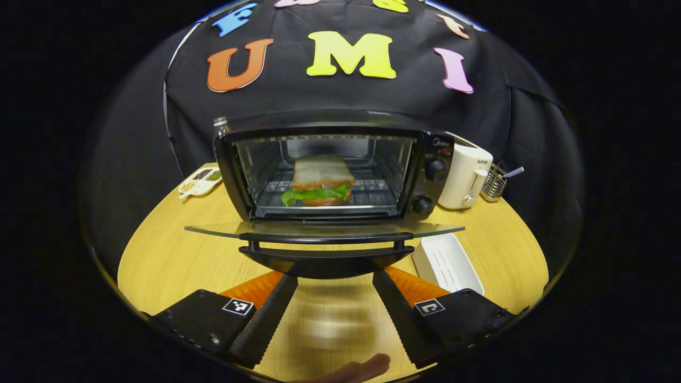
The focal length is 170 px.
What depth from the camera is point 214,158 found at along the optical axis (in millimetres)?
613

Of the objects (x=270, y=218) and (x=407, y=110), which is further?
(x=407, y=110)

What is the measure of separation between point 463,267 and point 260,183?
1.218 feet

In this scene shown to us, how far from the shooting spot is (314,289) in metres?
0.196

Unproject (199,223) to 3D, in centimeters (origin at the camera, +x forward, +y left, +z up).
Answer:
(27.9, 30.7, -7.1)

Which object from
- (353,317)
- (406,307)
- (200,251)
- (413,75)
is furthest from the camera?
(413,75)

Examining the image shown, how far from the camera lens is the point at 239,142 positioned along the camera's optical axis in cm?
18.6

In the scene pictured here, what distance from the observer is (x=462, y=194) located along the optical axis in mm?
292

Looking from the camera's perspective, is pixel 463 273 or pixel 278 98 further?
pixel 278 98

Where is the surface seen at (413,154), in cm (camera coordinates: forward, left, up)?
(20.7, -10.1, 6.2)

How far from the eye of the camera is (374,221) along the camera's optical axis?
27.1cm

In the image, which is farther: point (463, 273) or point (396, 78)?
point (396, 78)

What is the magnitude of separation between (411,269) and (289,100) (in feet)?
2.185

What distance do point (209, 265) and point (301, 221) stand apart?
0.194m

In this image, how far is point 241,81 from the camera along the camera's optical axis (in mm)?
434

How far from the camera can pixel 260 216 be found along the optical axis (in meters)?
0.272

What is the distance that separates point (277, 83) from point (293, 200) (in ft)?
1.783

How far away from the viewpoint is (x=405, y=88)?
472 millimetres

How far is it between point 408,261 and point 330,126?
9.51 inches

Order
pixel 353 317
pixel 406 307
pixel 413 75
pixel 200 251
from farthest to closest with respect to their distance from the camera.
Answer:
pixel 413 75 > pixel 200 251 > pixel 353 317 > pixel 406 307

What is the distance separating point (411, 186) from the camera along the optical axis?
0.759 feet

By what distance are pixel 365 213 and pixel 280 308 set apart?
0.684ft

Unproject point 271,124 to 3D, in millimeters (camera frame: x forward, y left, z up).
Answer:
(190, 87, 104)
